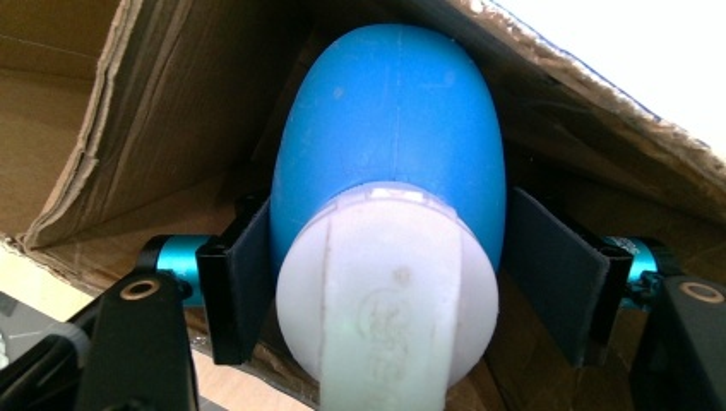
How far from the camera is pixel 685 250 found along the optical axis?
0.106 meters

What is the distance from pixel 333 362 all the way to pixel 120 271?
2.72 inches

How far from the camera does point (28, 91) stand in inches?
6.01

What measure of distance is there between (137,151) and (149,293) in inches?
2.11

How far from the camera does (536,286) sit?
0.089 m

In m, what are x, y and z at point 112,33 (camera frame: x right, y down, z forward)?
(-0.050, -0.034, 0.073)

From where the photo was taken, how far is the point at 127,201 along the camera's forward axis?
0.110m

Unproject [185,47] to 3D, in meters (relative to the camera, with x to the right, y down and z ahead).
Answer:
(-0.047, -0.042, 0.098)

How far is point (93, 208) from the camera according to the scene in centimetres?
9.3

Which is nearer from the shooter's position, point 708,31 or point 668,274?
point 668,274

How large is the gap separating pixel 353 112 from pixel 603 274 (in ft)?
0.191

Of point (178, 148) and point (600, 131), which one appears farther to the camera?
point (178, 148)

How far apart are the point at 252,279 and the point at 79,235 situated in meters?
0.052

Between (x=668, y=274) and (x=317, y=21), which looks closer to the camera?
(x=668, y=274)

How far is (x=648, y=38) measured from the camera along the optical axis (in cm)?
21.2

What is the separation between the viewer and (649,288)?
0.072 m

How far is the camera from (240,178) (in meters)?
0.199
